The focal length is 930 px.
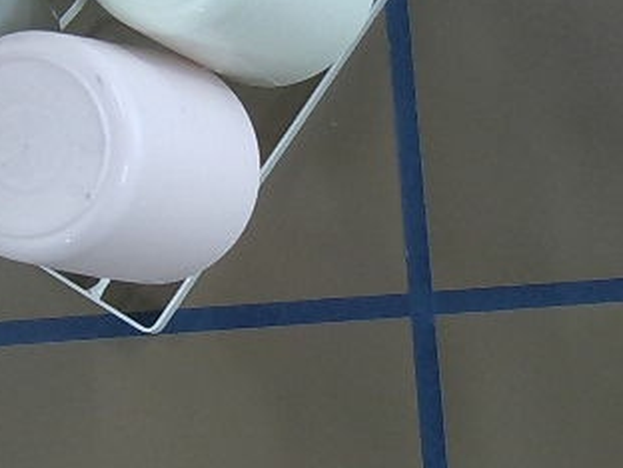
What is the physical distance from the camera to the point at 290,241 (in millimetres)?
391

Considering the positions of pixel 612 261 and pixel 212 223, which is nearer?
pixel 212 223

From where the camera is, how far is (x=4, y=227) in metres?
0.23

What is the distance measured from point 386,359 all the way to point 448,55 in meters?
0.13

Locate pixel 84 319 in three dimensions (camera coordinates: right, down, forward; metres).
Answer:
(-0.093, 0.035, 0.384)

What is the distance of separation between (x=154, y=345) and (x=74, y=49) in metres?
0.18

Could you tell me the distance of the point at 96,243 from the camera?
23.5 cm

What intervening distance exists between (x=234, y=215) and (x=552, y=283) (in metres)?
0.16

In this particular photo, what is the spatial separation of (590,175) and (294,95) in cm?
13.0

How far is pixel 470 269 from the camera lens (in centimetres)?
38.9

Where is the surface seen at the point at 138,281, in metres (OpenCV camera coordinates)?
(-0.052, 0.014, 0.283)

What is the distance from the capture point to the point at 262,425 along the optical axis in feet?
1.24

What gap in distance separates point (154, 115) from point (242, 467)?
18.5 centimetres

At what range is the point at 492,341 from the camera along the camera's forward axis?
385 millimetres

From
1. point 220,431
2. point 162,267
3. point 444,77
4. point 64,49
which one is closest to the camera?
point 64,49

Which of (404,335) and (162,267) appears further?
(404,335)

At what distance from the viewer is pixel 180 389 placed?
380 millimetres

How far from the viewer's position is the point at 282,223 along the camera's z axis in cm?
39.2

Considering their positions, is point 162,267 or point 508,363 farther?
point 508,363

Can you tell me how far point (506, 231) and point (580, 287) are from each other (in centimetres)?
3.9

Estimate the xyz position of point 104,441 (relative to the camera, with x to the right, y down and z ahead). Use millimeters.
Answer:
(-84, 84, 377)

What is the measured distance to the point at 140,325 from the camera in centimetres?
37.8

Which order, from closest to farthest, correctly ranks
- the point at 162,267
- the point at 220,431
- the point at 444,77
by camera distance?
the point at 162,267
the point at 220,431
the point at 444,77
